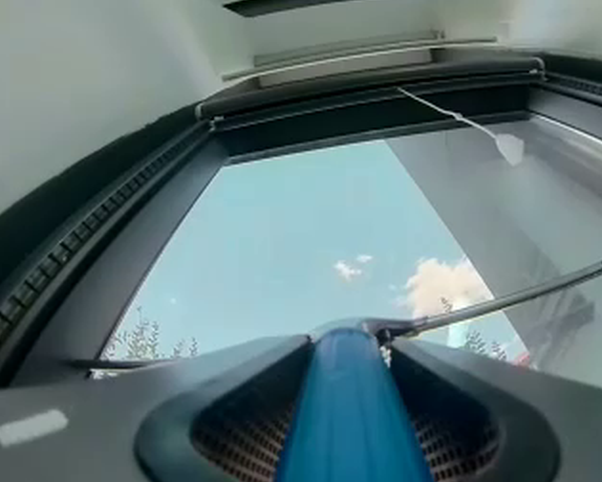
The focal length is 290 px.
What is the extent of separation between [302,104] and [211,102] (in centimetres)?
18.3

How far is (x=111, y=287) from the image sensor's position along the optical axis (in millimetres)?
245

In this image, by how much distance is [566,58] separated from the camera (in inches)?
13.20

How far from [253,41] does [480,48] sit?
853 mm

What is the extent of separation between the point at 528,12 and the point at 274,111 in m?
0.638

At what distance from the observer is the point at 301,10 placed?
0.931 m

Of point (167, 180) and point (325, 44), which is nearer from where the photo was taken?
point (167, 180)

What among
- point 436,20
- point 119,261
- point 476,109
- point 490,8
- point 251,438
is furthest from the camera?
point 436,20

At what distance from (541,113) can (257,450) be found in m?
0.659

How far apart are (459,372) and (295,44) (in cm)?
123.7

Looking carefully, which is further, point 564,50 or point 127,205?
point 564,50

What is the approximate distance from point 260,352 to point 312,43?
1216 mm

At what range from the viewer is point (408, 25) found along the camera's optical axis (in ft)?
3.019

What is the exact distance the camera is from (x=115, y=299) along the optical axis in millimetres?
247

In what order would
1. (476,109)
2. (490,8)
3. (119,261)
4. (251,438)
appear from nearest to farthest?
(251,438) → (119,261) → (476,109) → (490,8)

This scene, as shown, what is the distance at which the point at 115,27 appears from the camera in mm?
300

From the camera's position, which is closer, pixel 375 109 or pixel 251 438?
pixel 251 438

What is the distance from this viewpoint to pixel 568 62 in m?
0.332

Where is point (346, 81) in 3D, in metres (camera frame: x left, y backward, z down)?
(-0.073, -0.444, -0.274)

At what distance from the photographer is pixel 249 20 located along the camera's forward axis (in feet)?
3.080

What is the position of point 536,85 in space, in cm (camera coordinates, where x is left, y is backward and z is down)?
(-45.4, -39.5, -29.6)

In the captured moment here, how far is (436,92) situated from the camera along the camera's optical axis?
1.377 feet

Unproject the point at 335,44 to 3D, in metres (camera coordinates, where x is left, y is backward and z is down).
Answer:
(-0.115, -0.979, -0.775)
